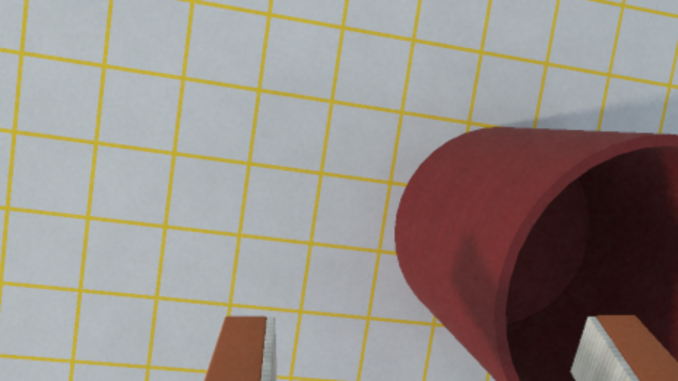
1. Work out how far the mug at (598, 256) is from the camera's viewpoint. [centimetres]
roughly 23.3 centimetres
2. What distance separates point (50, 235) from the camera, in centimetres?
roughly 20.6 centimetres
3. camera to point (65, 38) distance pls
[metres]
roughly 0.197 metres
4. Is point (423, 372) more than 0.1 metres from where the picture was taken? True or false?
true
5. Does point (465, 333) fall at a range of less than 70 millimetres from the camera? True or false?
false
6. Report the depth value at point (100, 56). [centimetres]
roughly 20.0 centimetres
